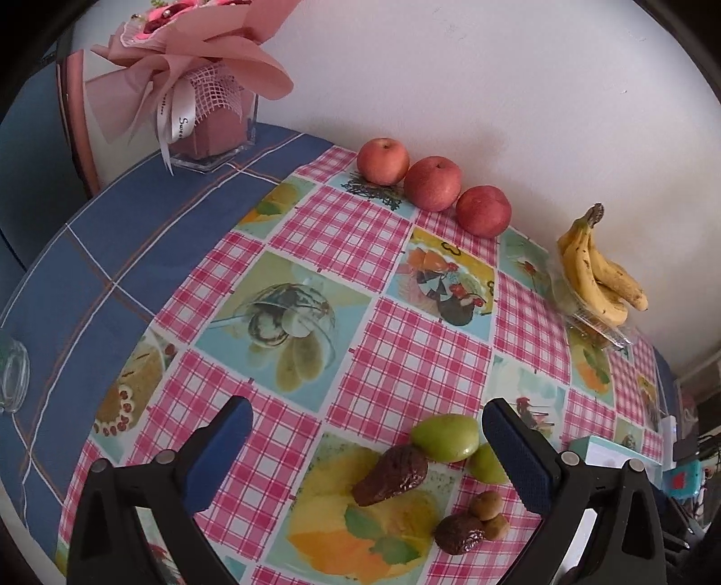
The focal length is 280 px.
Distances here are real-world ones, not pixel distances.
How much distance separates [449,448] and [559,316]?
0.873 feet

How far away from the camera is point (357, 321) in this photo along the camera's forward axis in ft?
0.760

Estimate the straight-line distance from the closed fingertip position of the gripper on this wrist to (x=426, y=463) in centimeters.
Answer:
8.2

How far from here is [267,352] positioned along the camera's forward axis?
0.201 metres

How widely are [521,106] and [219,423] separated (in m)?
0.448

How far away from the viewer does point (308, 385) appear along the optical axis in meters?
0.197

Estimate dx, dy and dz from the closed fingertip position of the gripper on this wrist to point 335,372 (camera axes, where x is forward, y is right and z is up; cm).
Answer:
(7.6, -2.2, -0.8)

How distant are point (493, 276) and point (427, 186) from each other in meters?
0.136

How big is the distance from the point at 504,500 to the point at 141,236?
0.445m

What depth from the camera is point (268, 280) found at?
0.759 feet

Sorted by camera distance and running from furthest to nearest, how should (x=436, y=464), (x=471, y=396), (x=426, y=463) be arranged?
(x=471, y=396) → (x=436, y=464) → (x=426, y=463)

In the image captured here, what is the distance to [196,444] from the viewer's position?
68 millimetres

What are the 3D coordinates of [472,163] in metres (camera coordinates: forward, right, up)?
(0.342, 0.158, 0.227)

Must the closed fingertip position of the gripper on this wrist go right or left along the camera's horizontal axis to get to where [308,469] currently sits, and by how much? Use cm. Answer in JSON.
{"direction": "left", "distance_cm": 3.8}

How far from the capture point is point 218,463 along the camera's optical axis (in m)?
0.072

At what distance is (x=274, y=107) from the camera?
0.363 m

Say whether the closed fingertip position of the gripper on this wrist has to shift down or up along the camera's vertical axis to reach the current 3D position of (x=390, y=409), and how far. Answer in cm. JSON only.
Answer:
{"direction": "down", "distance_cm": 3.6}

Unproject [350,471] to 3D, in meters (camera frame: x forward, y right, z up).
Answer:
(0.172, -0.010, -0.108)

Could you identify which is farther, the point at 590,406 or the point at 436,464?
the point at 590,406

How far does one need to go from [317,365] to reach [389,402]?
62 mm

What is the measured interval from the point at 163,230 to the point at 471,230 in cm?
37.1

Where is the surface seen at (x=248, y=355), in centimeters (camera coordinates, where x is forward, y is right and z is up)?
(19.6, -8.8, -3.0)

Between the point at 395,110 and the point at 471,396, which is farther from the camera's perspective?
the point at 395,110

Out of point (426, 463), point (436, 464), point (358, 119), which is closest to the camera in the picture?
point (426, 463)

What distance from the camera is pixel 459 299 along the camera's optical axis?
10.56 inches

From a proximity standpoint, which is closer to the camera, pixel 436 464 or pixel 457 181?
pixel 436 464

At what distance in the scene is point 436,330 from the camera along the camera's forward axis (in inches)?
9.65
